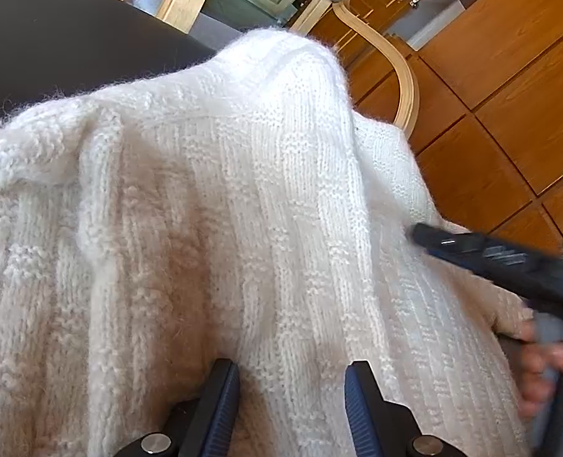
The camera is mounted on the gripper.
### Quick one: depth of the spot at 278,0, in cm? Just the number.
311.7

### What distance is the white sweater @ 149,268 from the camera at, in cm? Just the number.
12.0

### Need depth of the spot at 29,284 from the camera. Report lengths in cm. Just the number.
10.2

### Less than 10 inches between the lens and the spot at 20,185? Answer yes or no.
yes

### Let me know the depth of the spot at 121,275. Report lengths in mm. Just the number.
113

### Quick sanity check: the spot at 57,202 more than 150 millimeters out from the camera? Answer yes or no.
no

